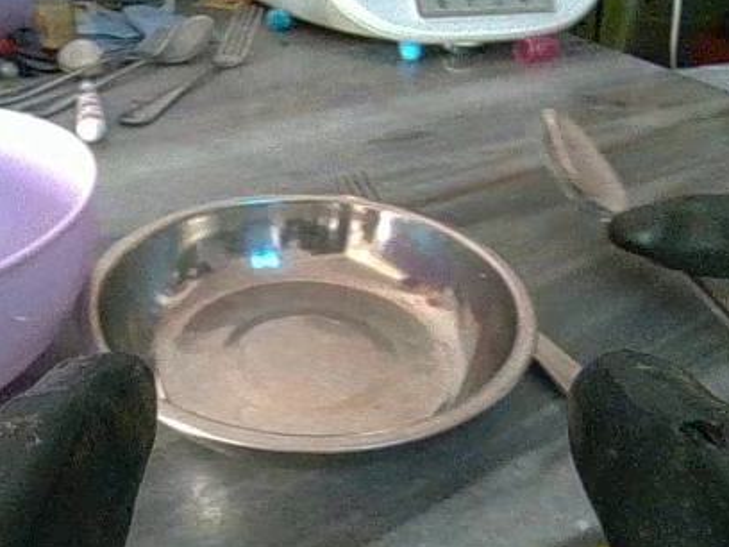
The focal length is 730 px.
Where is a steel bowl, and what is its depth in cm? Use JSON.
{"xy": [301, 322], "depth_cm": 26.3}
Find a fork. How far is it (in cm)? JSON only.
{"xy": [242, 31], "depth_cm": 57.8}
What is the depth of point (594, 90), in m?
0.520
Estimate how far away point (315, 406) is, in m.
0.232
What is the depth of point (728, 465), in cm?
7.0
